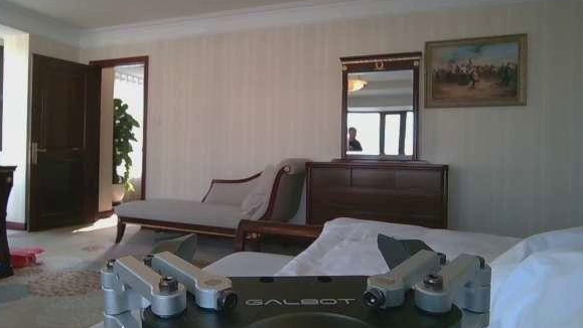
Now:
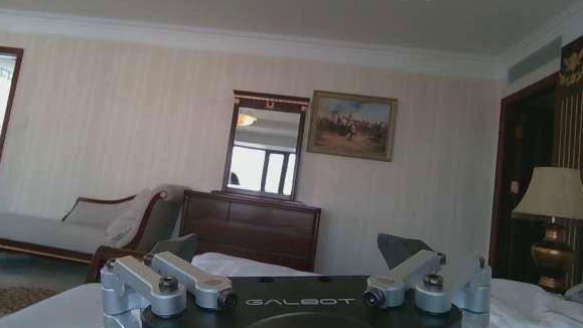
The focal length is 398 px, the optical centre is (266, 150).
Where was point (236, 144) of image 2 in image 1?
[349, 110]
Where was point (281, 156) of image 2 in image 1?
[397, 116]
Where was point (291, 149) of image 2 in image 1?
[408, 107]
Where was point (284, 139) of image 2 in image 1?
[399, 98]
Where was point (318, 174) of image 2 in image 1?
[441, 130]
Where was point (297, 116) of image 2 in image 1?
[410, 72]
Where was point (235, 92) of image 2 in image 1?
[341, 59]
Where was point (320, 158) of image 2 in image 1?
[441, 112]
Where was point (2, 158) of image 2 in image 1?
[147, 153]
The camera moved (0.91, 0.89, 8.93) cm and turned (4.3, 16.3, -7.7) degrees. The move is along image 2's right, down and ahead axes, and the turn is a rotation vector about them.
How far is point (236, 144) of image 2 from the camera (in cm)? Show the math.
Match in image 1: (349, 110)
Lens distortion: small
Corrected for the turn = (349, 110) rotated by (-4.3, -16.3, 7.7) degrees = (237, 144)
Disparity in x = 237 - 236 = 1 px, too small to triangulate
Estimated depth ≈ 378.6 cm
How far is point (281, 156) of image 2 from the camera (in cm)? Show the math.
Match in image 1: (397, 116)
Lens distortion: small
Corrected for the turn = (397, 116) rotated by (-4.3, -16.3, 7.7) degrees = (281, 157)
Disparity in y = 157 - 156 = 1 px, too small to triangulate
Estimated depth ≈ 374.5 cm
